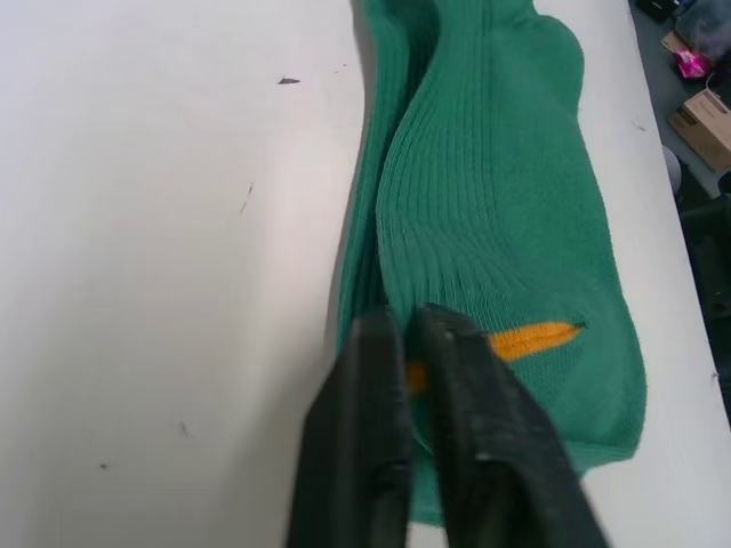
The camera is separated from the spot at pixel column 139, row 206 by 12.1 centimetres.
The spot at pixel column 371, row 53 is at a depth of 17.2 centimetres.
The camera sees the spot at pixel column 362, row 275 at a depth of 11.6 centimetres.
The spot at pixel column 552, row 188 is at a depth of 15.4 centimetres.
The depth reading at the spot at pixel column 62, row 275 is 10.8 centimetres.
